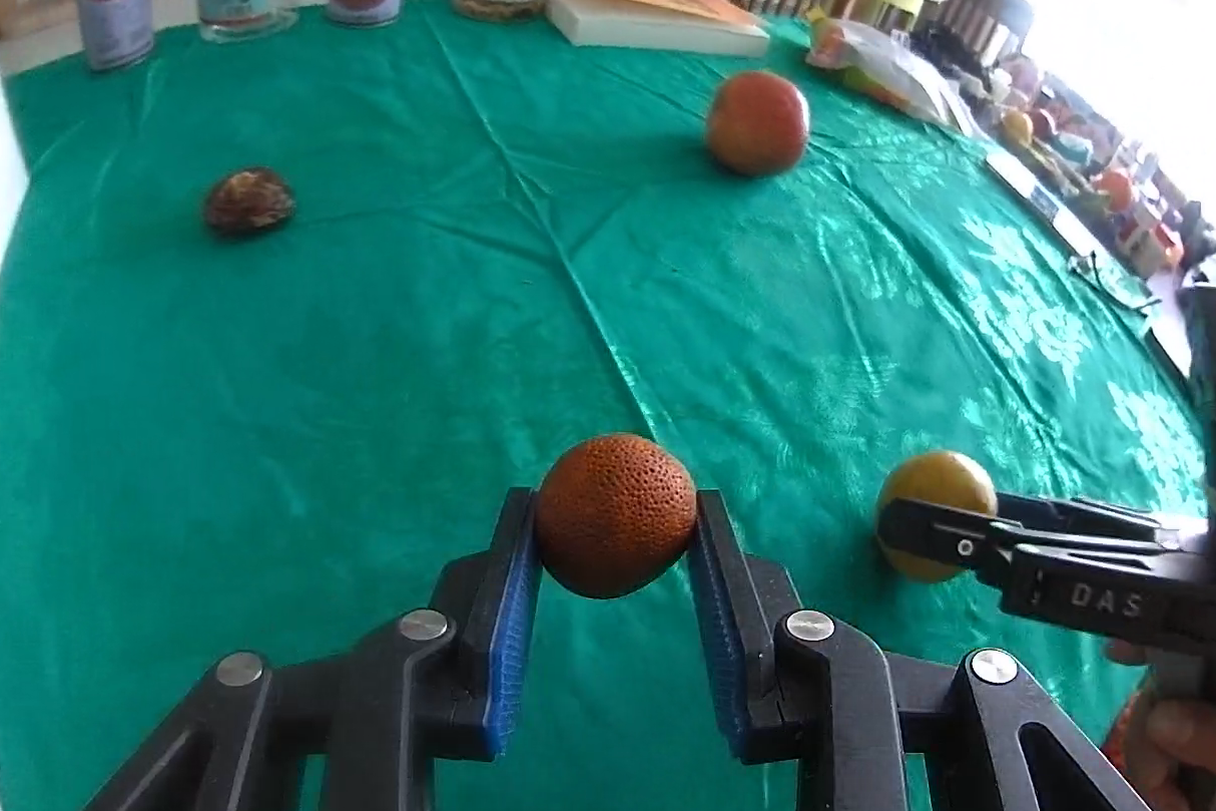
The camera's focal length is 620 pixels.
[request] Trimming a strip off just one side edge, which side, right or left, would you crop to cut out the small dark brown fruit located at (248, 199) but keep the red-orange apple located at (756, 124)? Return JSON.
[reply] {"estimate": "left"}
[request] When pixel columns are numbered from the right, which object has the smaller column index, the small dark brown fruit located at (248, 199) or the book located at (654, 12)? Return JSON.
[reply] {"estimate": "the book"}
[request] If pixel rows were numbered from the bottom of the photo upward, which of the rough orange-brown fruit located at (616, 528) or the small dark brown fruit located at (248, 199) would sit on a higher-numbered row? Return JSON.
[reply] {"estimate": "the small dark brown fruit"}
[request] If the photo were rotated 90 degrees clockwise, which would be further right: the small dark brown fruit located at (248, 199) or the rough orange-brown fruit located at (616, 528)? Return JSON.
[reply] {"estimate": "the small dark brown fruit"}
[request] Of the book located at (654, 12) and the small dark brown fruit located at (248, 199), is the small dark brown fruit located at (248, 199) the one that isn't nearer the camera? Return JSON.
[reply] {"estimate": "no"}
